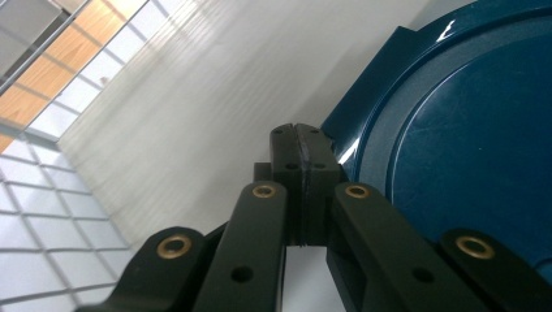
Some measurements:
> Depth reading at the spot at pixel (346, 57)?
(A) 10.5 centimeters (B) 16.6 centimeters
B
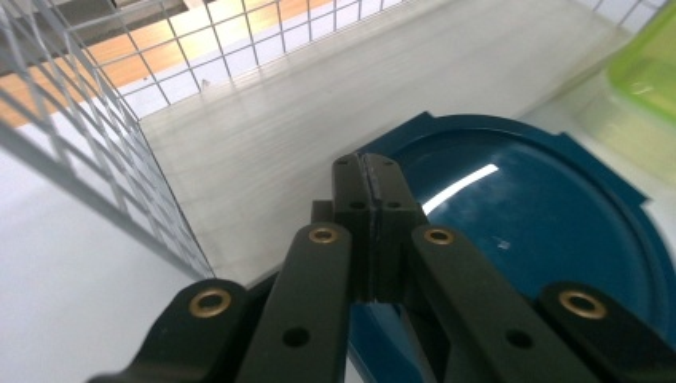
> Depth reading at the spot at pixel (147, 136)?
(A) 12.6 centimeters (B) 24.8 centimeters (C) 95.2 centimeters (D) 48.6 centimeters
B
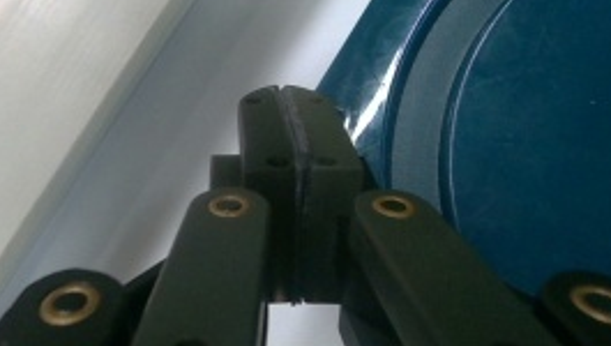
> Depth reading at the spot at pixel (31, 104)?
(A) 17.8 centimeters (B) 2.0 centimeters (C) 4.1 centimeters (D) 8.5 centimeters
A
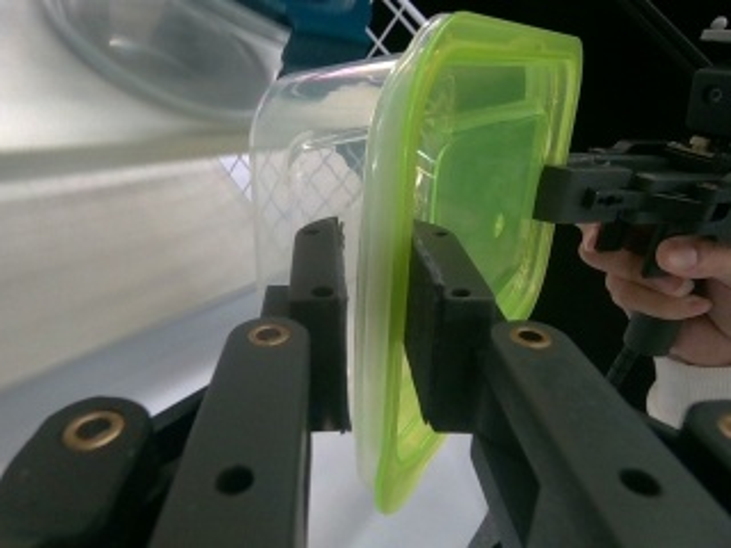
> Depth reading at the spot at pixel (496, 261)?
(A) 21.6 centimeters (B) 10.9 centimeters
A
